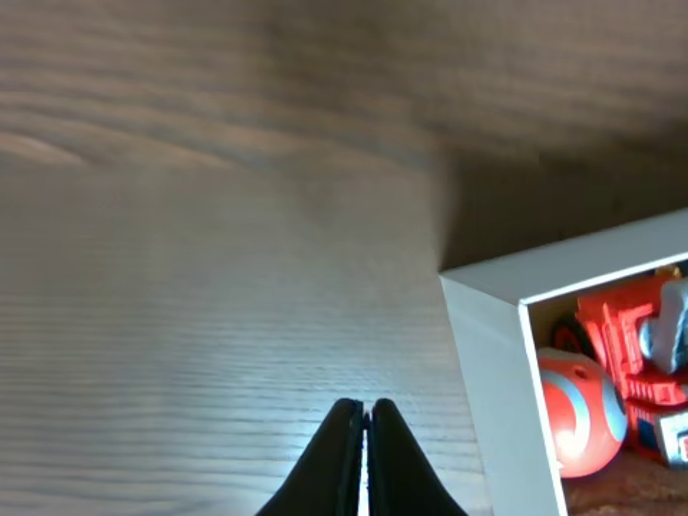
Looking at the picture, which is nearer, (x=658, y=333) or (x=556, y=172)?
(x=658, y=333)

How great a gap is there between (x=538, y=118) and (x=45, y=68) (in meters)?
0.258

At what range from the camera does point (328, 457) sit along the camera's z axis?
0.069m

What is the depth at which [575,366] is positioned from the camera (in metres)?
0.203

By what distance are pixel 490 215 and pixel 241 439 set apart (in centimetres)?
18.3

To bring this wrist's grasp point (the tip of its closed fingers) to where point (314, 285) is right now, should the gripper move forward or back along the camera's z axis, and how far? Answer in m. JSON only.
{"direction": "forward", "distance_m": 0.156}

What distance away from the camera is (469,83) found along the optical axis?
0.250m

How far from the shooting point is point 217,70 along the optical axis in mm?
241

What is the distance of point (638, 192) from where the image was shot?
259 mm

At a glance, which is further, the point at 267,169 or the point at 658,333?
the point at 267,169

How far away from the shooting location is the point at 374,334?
0.254 meters

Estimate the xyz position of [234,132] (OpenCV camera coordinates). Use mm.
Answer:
(-57, -65, 243)

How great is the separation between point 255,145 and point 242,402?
0.137m

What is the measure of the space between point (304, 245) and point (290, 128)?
6.2cm

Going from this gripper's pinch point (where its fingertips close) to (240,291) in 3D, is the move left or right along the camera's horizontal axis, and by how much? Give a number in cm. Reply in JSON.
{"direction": "left", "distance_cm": 5.7}

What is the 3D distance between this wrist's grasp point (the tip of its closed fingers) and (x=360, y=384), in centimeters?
16.4

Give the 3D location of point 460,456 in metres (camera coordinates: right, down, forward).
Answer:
(0.066, 0.113, 0.262)

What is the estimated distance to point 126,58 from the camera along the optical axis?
0.780ft

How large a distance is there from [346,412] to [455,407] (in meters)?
0.193

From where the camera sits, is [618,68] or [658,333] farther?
[618,68]

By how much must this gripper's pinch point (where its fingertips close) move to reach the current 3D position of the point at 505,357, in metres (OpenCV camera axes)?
(0.063, 0.006, 0.091)

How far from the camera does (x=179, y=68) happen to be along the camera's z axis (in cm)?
24.0

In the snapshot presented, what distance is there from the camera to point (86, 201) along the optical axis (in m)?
0.241

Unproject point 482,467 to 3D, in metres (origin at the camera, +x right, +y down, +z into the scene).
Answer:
(0.079, 0.120, 0.263)

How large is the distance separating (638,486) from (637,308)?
0.077 metres
